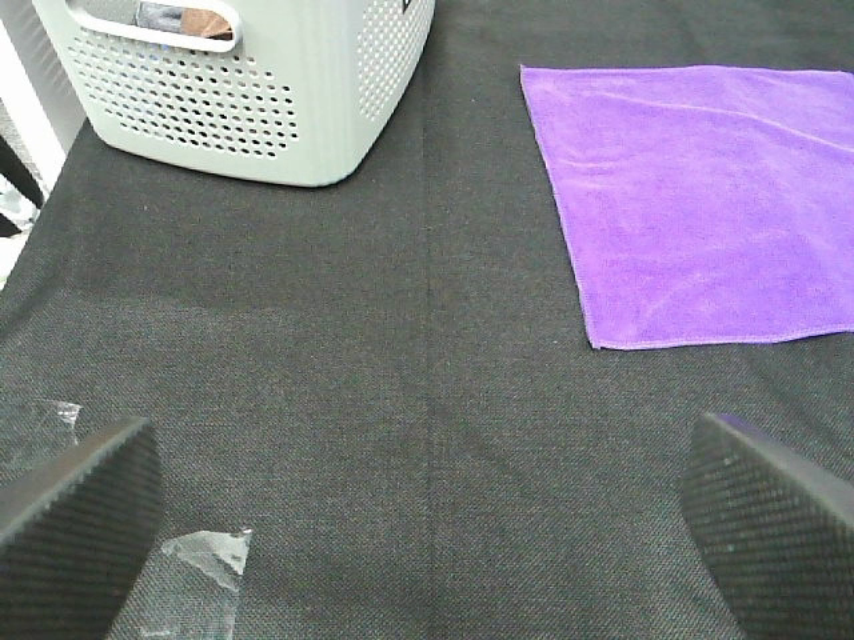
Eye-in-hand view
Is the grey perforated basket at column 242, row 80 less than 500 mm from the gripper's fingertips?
yes
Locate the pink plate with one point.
No pink plate in view, so I can't say.
